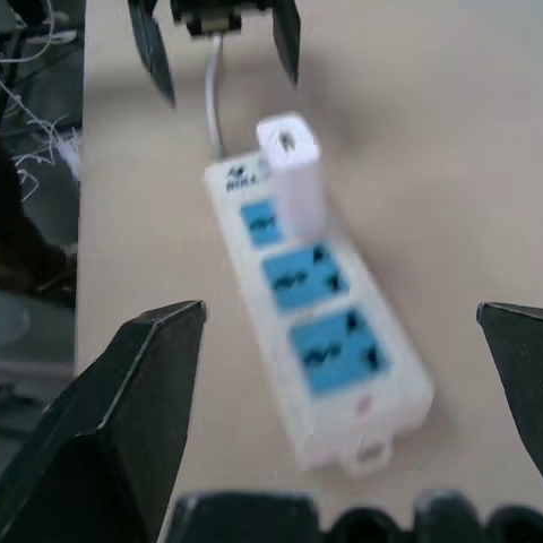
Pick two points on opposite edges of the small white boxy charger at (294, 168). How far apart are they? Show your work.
Real span: about 6.1 cm
Edges: (281, 114), (312, 238)
Apparent span = sqrt((312 - 281)^2 + (238 - 114)^2) = 128 px
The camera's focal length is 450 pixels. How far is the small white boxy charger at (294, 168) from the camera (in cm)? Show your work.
Depth = focal length * real span / apparent span = 450 * 6.1 / 128 = 21.4 cm
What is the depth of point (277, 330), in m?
0.193
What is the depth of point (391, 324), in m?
0.198
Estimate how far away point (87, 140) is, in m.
0.369
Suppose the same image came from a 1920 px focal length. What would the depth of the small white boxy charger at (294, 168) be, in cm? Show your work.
Depth = focal length * real span / apparent span = 1920 * 6.1 / 128 = 91.5 cm
